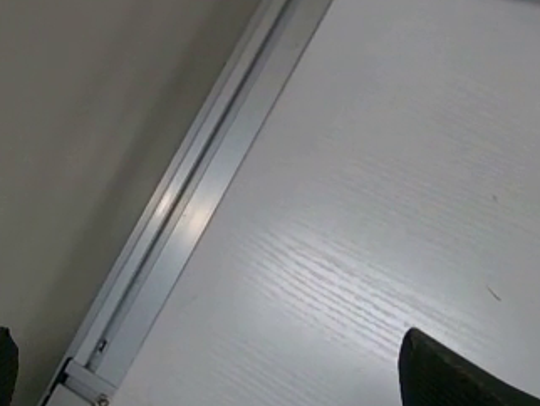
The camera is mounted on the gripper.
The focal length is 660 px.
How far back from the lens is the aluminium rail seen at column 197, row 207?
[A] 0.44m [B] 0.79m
[A] 0.44m
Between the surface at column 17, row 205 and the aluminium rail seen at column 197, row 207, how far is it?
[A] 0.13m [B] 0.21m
[A] 0.13m
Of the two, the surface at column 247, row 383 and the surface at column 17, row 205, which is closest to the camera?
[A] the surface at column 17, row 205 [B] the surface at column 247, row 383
[A] the surface at column 17, row 205
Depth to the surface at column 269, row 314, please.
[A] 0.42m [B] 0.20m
[A] 0.42m
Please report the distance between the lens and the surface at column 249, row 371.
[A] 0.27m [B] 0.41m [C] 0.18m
[B] 0.41m
